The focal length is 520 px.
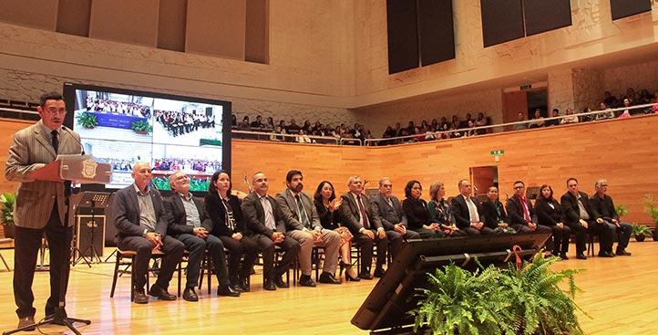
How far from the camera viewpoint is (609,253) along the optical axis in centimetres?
789

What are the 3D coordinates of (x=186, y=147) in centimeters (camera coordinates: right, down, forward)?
(-308, -43, 1125)

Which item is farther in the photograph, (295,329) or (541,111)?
(541,111)

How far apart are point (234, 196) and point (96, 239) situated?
4.37 meters

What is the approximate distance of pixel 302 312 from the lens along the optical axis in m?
3.80

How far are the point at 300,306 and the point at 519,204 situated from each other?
486 centimetres

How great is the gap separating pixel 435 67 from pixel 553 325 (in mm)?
14193

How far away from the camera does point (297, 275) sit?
616cm

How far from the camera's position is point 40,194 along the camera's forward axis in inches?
126

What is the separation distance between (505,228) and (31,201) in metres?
6.15

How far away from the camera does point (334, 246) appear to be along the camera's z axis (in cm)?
579

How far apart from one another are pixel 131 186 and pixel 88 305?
110cm

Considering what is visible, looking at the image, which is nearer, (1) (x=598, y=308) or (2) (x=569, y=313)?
(2) (x=569, y=313)

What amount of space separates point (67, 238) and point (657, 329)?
3510 millimetres

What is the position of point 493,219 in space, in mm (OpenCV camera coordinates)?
(2396, 757, 7590)

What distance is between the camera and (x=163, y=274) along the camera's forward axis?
4.64 meters

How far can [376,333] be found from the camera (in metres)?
2.51

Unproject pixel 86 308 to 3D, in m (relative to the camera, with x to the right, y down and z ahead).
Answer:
(-1.91, 1.11, 4.11)

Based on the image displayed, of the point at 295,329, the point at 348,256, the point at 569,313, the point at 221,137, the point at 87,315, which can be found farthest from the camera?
the point at 221,137

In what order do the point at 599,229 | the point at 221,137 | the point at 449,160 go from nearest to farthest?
1. the point at 599,229
2. the point at 221,137
3. the point at 449,160

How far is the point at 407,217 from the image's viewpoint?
6.75 m

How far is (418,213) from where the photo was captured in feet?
22.1

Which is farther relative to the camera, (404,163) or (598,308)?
(404,163)
